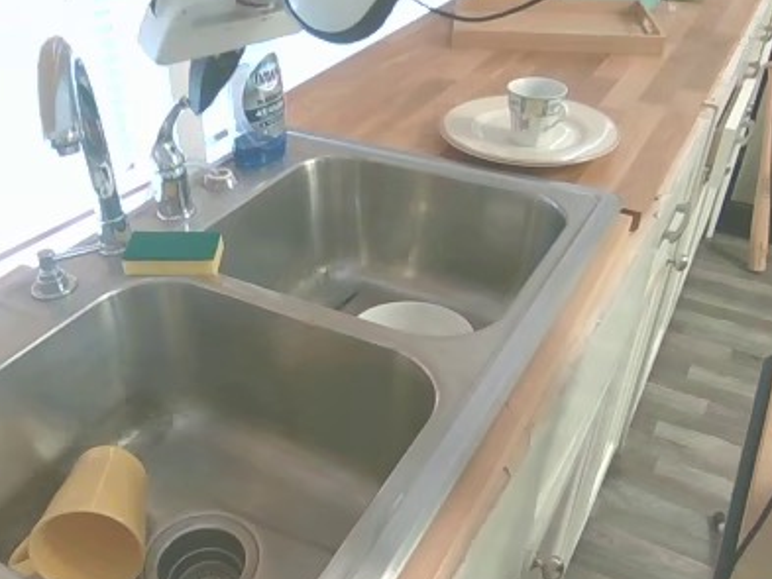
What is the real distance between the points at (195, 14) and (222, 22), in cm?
3.7
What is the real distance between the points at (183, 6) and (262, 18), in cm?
10.9
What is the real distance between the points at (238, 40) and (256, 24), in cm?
2.3
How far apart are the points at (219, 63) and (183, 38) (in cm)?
8.5
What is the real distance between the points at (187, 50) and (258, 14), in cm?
8.2
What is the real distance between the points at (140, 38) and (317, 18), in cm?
20.3
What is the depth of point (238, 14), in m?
0.731
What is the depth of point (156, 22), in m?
0.681
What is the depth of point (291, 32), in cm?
80.8
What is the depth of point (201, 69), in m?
0.788
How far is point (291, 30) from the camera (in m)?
0.805
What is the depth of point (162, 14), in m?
0.674
